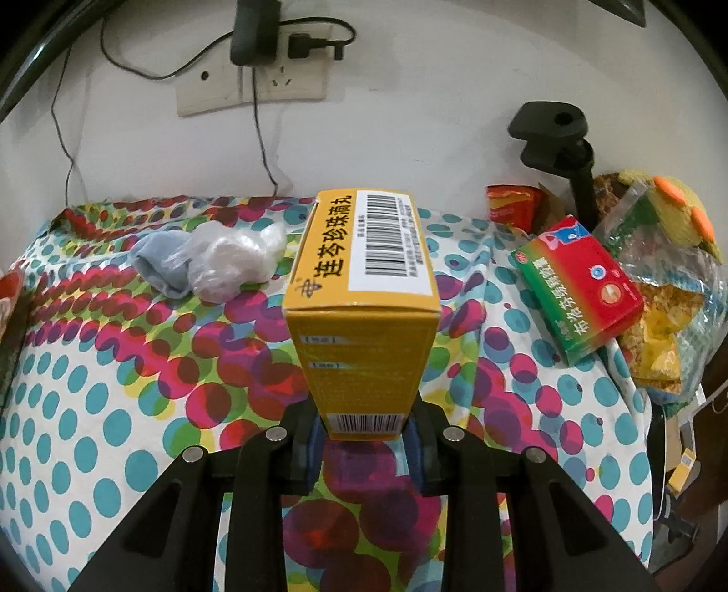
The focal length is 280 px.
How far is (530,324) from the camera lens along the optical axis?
0.616ft

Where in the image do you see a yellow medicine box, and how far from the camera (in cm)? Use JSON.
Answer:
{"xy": [364, 296], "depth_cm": 5.1}

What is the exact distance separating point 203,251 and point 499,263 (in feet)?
0.802

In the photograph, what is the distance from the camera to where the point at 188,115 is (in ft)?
0.694

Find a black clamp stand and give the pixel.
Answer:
[560,150]

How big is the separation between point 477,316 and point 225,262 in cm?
15.9

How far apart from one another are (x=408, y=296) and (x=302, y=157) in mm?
274

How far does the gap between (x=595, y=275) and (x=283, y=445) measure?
0.218 meters

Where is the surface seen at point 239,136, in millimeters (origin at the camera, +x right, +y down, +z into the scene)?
(-133, -186, 240)

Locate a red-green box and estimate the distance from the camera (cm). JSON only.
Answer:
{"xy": [578, 296], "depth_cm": 15.6}

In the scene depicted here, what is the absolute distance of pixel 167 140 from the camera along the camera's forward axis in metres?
0.229

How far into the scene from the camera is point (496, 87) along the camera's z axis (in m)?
0.190

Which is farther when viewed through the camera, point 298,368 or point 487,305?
point 487,305

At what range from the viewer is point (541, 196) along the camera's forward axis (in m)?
0.255

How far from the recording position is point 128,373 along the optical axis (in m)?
0.132

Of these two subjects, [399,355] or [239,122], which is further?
[239,122]

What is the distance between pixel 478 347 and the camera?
5.66 inches

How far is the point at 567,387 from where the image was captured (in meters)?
0.149

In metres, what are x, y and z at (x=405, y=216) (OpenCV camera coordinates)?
(0.011, -0.023, 0.068)

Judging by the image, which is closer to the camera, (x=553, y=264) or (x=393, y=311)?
(x=393, y=311)

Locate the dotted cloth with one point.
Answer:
(114,410)
